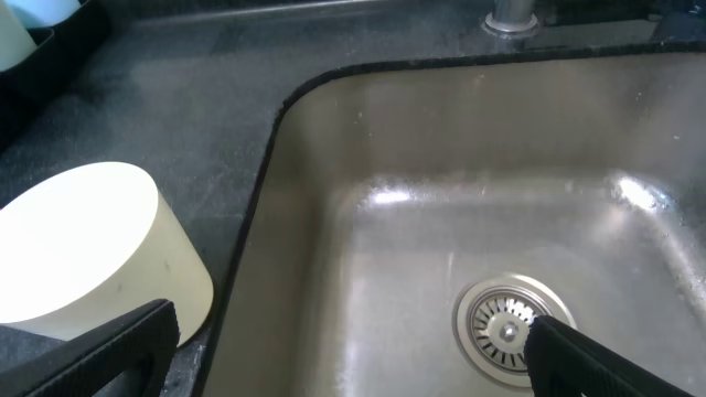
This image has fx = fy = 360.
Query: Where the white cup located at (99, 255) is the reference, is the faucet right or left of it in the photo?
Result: right
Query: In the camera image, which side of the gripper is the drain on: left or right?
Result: right
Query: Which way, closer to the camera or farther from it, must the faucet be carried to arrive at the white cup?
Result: closer
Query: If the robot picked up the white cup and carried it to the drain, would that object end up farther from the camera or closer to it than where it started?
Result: farther
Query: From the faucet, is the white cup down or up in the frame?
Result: down
